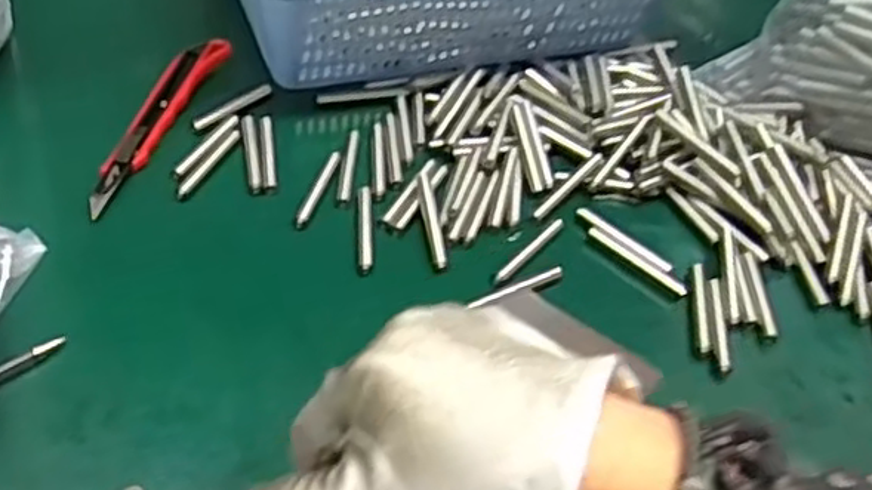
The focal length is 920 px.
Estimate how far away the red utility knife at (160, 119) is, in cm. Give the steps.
Edges: (225, 39), (89, 214)
Real size across the view: about 12.5 cm
Size in the image = sqrt((225 - 89)^2 + (214 - 39)^2) = 222 px
Distance from the camera = focal length * real size / size in the image = 920 * 12.5 / 222 = 51.8 cm
